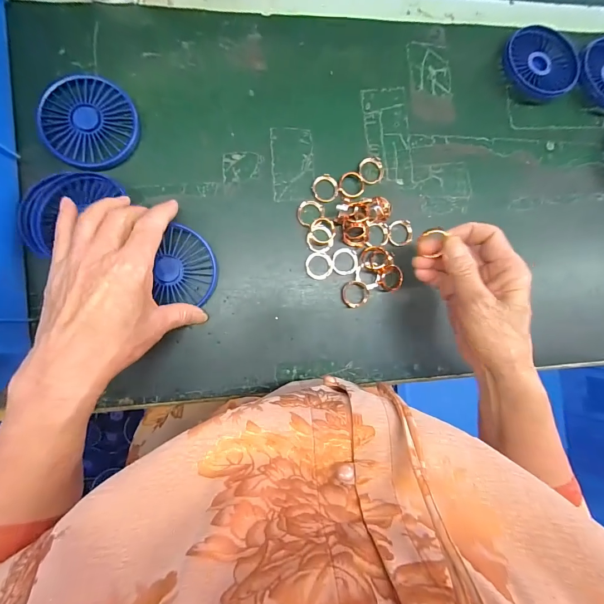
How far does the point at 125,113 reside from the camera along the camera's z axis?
0.320 m

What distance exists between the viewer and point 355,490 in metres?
0.202

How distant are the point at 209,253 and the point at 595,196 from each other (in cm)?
44.9

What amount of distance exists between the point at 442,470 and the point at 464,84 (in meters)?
0.403

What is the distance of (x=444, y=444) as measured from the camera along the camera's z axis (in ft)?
0.711

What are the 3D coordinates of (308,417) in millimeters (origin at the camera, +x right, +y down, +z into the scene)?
(5, 79, 226)

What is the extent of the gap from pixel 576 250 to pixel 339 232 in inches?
11.35

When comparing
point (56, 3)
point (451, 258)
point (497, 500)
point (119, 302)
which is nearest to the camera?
point (497, 500)

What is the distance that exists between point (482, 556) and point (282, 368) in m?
0.212

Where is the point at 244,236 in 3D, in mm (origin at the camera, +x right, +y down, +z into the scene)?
(-60, -68, 341)

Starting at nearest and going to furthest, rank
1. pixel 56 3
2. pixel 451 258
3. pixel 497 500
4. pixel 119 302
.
pixel 497 500 → pixel 119 302 → pixel 451 258 → pixel 56 3

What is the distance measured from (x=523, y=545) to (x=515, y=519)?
1.2cm

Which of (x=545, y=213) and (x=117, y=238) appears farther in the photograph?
(x=545, y=213)

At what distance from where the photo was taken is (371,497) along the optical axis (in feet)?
0.655

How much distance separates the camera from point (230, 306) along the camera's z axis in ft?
1.105

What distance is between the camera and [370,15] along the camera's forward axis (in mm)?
364

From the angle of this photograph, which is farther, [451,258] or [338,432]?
[451,258]

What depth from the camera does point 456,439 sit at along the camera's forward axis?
22.0cm

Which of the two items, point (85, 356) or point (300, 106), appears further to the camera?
point (300, 106)

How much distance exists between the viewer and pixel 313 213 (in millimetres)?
351

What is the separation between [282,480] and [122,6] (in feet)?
1.480

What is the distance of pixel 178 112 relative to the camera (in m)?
0.332

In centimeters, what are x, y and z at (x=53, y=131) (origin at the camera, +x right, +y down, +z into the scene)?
(-23.0, -15.8, 30.6)
